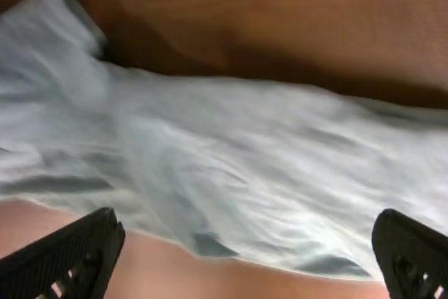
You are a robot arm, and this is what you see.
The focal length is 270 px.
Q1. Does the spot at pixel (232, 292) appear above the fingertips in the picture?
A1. no

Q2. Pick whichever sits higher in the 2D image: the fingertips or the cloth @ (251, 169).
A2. the cloth @ (251, 169)

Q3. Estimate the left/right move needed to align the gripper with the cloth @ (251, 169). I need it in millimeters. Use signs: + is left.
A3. -3

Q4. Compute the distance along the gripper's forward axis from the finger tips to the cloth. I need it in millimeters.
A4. 74

